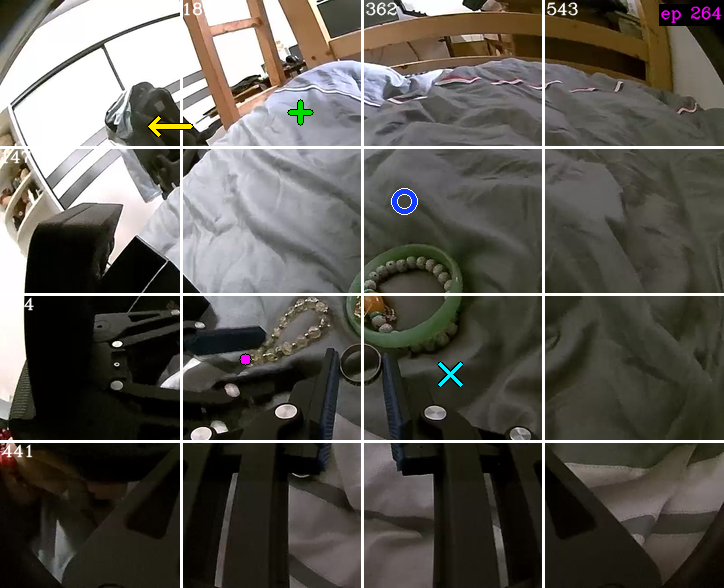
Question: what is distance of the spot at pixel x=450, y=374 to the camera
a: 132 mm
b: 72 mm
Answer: a

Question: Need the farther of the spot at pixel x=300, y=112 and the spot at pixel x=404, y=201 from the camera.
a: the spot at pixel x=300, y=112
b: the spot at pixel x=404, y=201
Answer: a

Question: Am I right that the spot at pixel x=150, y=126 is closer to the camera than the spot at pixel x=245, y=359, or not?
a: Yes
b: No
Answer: b

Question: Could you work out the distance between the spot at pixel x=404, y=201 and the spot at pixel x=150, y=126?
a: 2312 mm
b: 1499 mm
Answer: b

